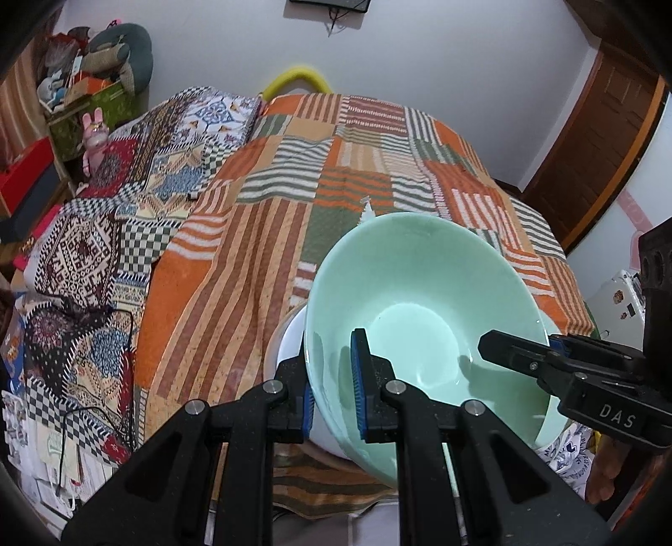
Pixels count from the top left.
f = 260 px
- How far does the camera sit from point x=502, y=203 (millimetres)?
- I'd say 449 mm.
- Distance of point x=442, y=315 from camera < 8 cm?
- No.
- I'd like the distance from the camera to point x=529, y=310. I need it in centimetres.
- Looks like 12.9 cm.
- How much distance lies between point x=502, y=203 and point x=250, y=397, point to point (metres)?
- It's about 0.563 m.
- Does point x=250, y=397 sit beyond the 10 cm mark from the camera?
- No.
